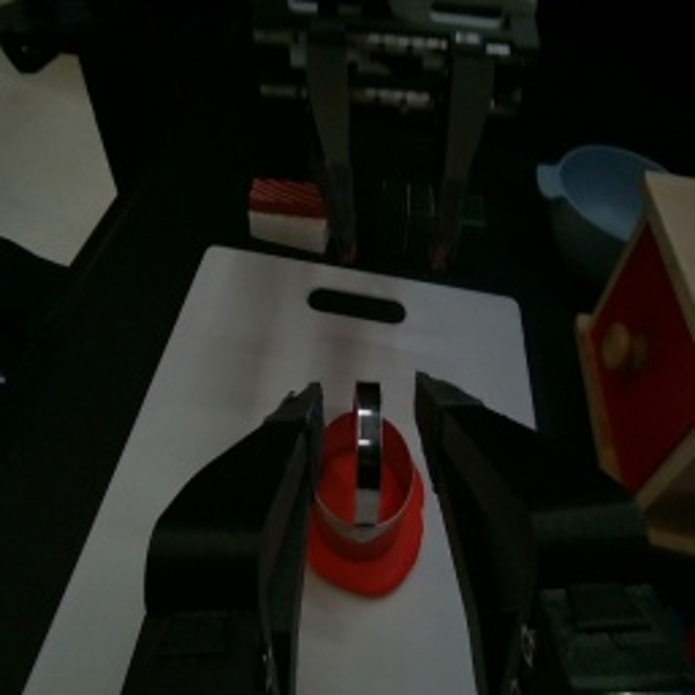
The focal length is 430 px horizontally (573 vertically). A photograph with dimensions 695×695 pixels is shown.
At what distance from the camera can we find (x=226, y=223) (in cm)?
38.9

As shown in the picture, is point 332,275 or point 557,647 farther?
point 332,275

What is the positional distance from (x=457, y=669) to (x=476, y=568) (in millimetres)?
129

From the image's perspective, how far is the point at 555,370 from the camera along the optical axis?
31.5 centimetres

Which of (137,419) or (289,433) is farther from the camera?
(137,419)

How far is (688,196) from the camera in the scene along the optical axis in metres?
0.259

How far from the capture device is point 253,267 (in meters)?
0.357

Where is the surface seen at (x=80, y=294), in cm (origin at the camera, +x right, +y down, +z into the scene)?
(-20.9, -3.2, 33.2)

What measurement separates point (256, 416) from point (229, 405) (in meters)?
0.020

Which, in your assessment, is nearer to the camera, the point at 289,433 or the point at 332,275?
the point at 289,433

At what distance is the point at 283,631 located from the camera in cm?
10.0

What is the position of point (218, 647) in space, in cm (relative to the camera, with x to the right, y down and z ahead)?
(-2.0, 3.6, 6.7)

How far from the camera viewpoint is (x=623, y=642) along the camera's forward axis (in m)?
0.065

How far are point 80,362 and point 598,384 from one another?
1.204ft

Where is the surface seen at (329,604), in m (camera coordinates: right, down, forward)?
(-0.008, 0.100, 0.221)

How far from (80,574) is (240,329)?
0.498 feet

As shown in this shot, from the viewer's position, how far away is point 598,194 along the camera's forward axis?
42.8 centimetres

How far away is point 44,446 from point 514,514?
0.933ft

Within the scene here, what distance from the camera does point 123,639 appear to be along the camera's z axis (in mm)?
204

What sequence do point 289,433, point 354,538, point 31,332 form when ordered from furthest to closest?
point 31,332, point 354,538, point 289,433

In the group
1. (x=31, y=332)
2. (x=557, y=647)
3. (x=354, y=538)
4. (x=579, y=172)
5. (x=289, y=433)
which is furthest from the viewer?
(x=579, y=172)

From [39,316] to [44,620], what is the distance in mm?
176

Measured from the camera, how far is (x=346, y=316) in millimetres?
333
